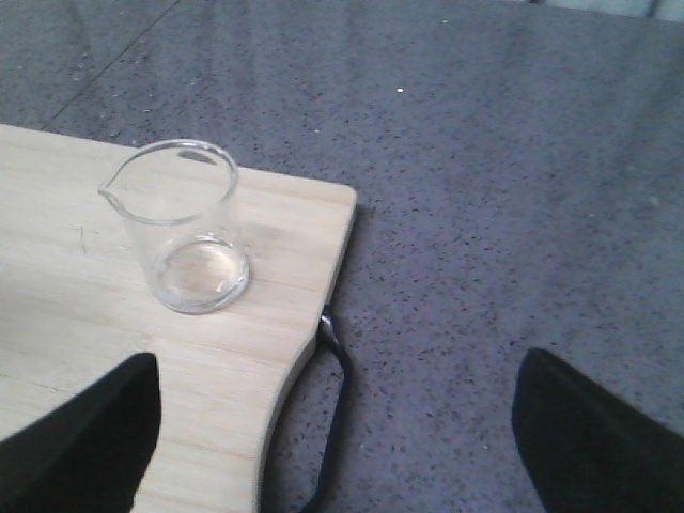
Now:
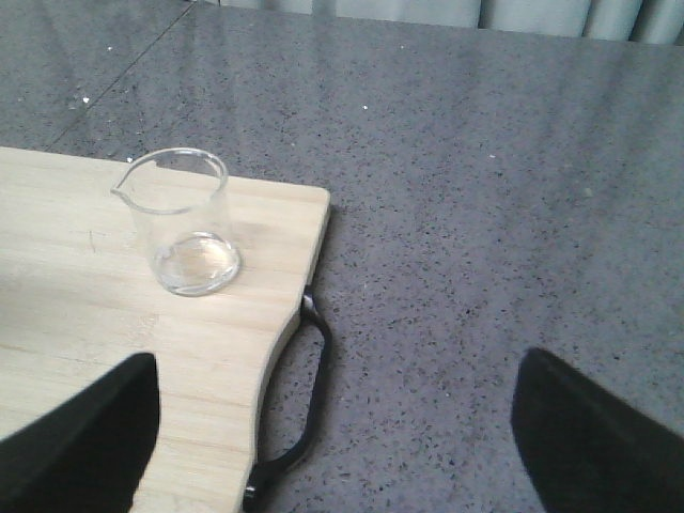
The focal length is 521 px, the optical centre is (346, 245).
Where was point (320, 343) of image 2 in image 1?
[338, 374]
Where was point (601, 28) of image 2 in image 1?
[668, 8]
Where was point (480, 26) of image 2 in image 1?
[533, 1]
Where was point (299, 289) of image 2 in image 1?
[317, 310]
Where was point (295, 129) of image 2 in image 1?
[320, 113]
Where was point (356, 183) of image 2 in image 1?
[386, 179]
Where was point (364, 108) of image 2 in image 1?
[399, 91]
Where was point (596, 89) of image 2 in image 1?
[663, 78]
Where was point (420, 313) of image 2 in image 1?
[456, 343]
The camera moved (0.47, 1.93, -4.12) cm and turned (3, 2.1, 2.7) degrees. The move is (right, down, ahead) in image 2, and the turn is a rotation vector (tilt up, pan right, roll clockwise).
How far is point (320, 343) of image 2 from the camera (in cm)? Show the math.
In image 1: (338, 374)
Lens distortion: small
Corrected for the turn = (338, 374) rotated by (-3, -2.1, -2.7) degrees = (325, 404)
Disparity in y = 404 - 343 = 61 px
Pixels from centre = 404 - 245 = 159 px
Depth = (focal length * move down - pixels from centre * move ahead) / disparity = (521 * 1.93 - 159 * (-4.12)) / 61 = (1005.53 - (-655.08)) / 61 = 1660.61 / 61 = 27.2 cm
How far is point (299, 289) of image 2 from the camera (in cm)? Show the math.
In image 1: (317, 310)
Lens distortion: small
Corrected for the turn = (317, 310) rotated by (-3, -2.1, -2.7) degrees = (301, 340)
Disparity in y = 340 - 289 = 51 px
Pixels from centre = 340 - 245 = 95 px
Depth = (focal length * move down - pixels from centre * move ahead) / disparity = (521 * 1.93 - 95 * (-4.12)) / 51 = (1005.53 - (-391.4)) / 51 = 1396.93 / 51 = 27.4 cm
